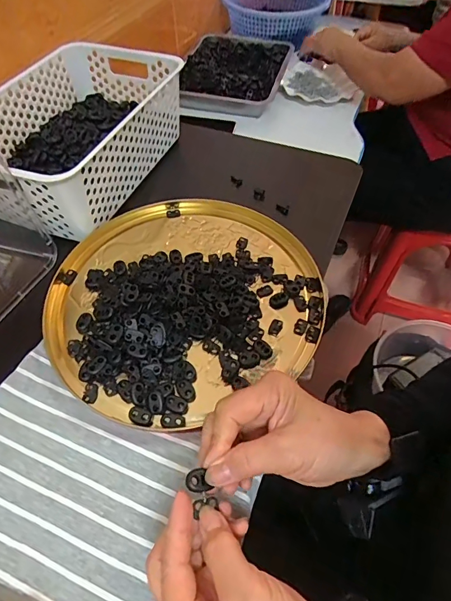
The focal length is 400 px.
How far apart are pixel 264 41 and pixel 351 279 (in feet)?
2.959

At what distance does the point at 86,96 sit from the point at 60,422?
0.536 meters

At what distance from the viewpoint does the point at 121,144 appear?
0.490 meters

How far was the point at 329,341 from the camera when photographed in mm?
1292

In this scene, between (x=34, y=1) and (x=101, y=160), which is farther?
(x=34, y=1)

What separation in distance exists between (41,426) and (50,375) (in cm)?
5.1

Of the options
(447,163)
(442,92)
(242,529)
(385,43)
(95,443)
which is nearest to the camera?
(242,529)

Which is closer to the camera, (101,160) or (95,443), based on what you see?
(95,443)

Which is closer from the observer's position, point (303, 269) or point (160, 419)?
point (160, 419)

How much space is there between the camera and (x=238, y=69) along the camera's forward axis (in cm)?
96.6

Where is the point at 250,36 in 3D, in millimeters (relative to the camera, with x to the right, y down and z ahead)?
(67, -692, 1041)

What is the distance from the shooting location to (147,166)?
577 millimetres

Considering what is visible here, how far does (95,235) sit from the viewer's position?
497 millimetres

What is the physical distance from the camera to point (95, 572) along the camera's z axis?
0.300 metres

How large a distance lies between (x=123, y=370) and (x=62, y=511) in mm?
123

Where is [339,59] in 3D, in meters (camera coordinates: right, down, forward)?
(0.249, -0.526, 0.870)

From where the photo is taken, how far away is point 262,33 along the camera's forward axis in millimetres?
1036

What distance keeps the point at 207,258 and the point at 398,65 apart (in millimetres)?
569

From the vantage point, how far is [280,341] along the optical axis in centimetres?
41.5

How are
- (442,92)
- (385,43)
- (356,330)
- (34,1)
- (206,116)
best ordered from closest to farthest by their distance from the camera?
1. (34,1)
2. (442,92)
3. (206,116)
4. (385,43)
5. (356,330)

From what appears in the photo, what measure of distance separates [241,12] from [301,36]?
0.543ft

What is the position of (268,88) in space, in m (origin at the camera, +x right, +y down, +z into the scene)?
(0.099, -0.483, 0.908)

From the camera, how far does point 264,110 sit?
0.863 metres
